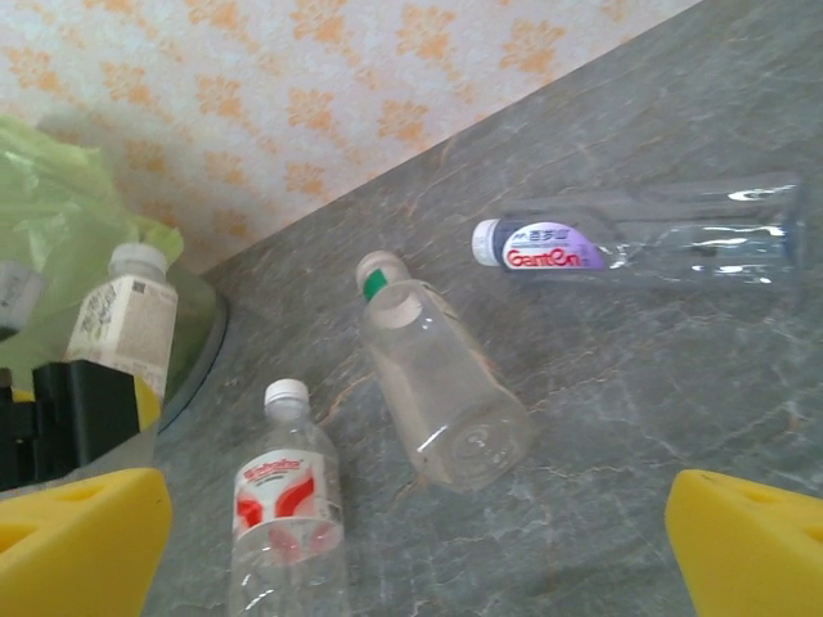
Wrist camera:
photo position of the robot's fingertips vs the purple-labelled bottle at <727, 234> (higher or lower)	lower
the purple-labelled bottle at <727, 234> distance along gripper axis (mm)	157
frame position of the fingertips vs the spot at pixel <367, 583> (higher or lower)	higher
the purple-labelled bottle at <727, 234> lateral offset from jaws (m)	0.15 right
